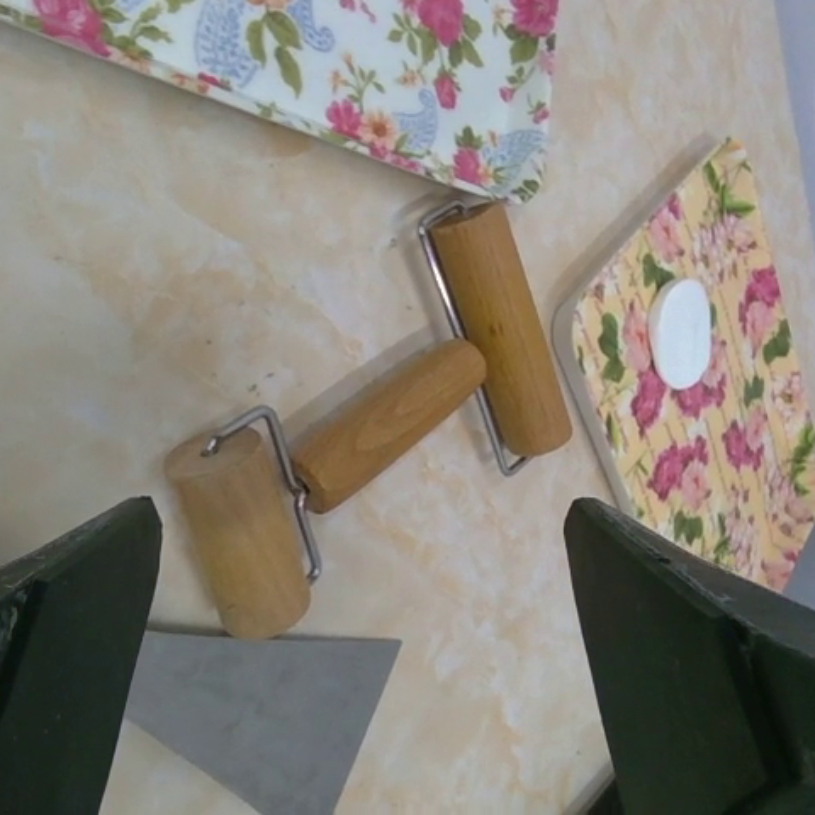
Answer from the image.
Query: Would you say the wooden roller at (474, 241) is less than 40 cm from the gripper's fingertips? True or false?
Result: true
